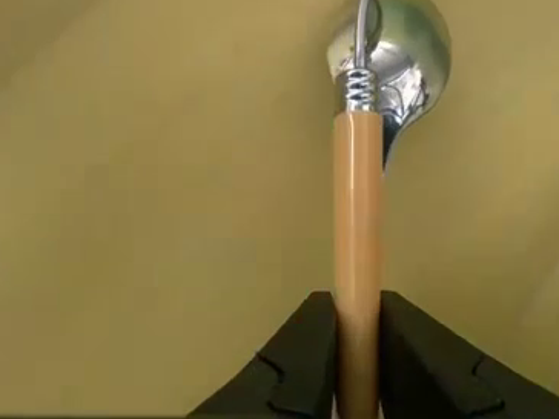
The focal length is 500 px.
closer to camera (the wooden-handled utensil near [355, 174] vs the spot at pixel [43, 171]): The wooden-handled utensil near [355, 174].
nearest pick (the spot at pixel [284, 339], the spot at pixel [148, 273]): The spot at pixel [284, 339].
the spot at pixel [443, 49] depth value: 0.110 m.
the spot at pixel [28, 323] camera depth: 0.131 m.
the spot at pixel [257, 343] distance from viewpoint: 0.127 m.
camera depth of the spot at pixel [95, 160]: 0.130 m.
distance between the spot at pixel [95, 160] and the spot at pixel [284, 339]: 0.077 m.
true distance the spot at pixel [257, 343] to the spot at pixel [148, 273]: 0.033 m.
